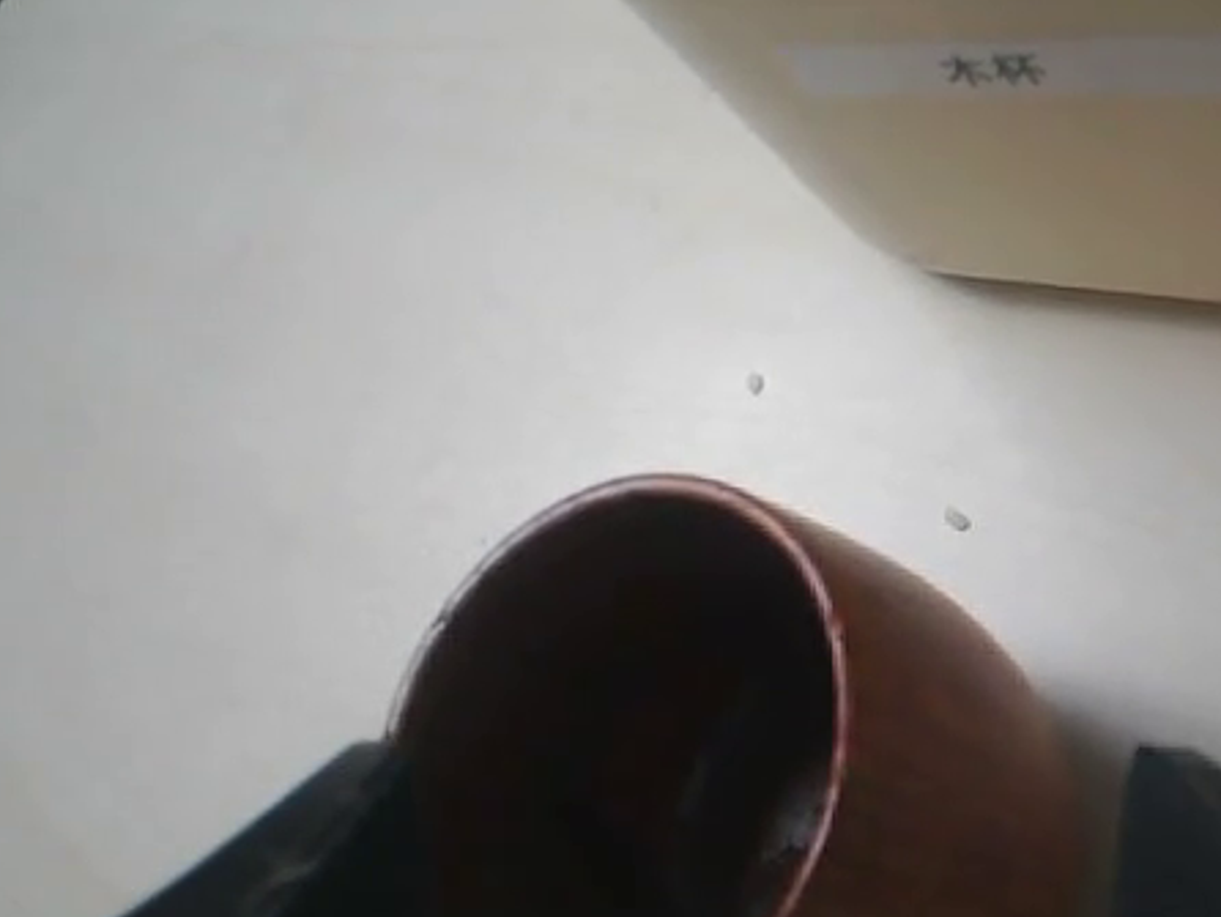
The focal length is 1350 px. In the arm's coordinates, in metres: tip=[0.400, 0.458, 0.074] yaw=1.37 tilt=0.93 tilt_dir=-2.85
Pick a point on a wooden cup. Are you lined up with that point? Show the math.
Wooden cup: at (748, 795)
Where the gripper would land if lowered straight down: (881, 868)
Offset right in the image ~ -0.050 m
Offset up in the image ~ 0.021 m
Image right, in the arm's axes = (cos(yaw), sin(yaw)) = (cos(1.37), sin(1.37)) = (0.199, 0.980)
Image up, in the arm's axes = (-sin(yaw), cos(yaw)) = (-0.980, 0.199)
Move = offset right * image right + offset up * image up = -0.050 * (0.199, 0.980) + 0.021 * (-0.980, 0.199) = (-0.031, -0.045) m
Goal = tip + move = (0.400, 0.458) + (-0.031, -0.045) = (0.369, 0.413) m
Distance to move = sqrt((-0.031)**2 + (-0.045)**2) = 0.055 m
Lined up (within 0.02 m)? 0.055 >= 0.02, so no
